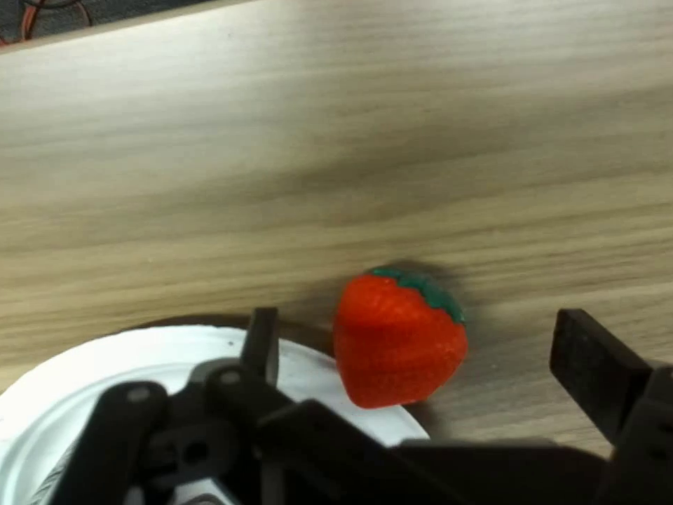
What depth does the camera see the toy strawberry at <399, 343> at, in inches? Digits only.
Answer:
6.4
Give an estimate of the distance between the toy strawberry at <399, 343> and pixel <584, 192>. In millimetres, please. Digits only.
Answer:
90
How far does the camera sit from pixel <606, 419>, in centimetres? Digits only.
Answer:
13.3
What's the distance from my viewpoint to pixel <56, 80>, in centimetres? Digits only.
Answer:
17.9
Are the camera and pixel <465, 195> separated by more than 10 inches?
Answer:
Nope.
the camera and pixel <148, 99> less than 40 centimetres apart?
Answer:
Yep.
